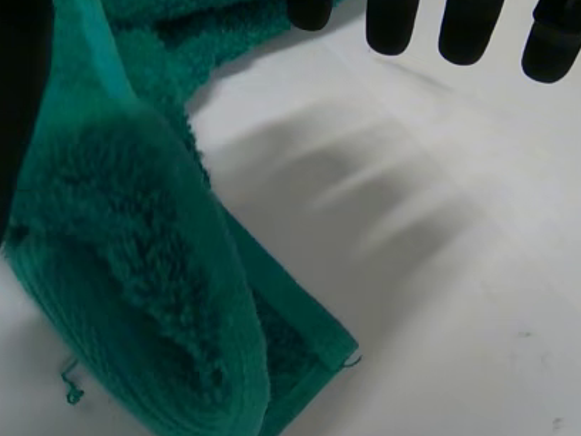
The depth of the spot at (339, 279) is 20 centimeters.
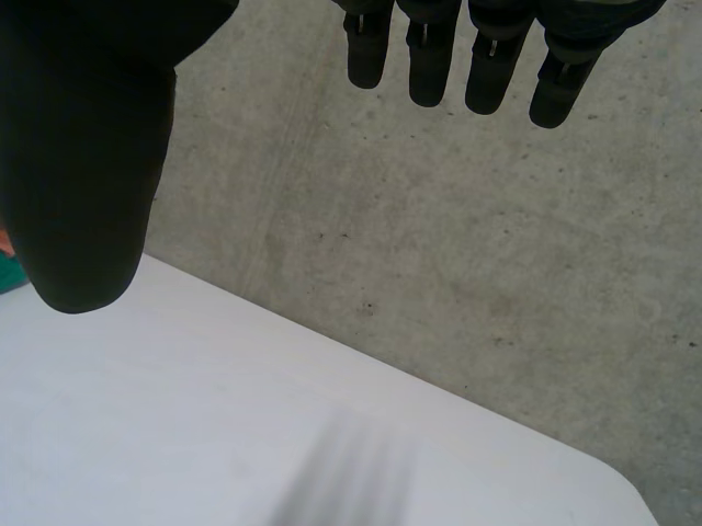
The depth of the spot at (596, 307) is 61 centimeters.
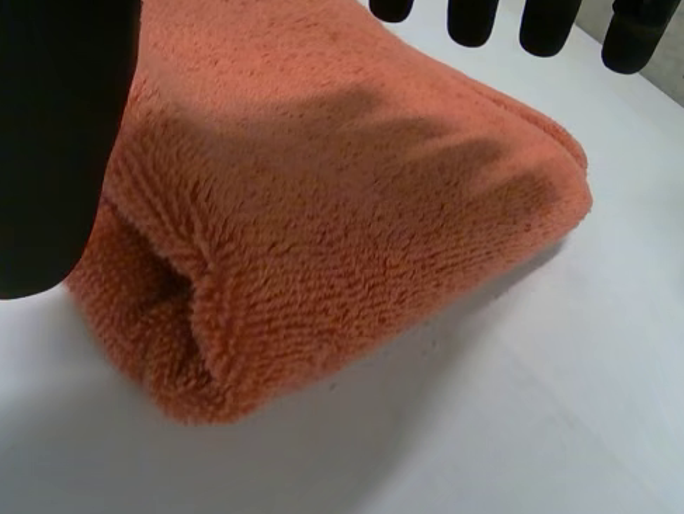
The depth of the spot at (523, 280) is 21 centimeters.
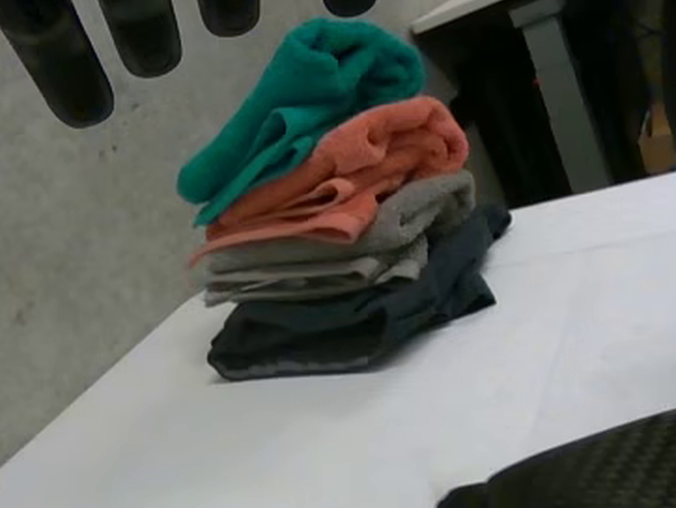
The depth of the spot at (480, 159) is 195 centimeters.
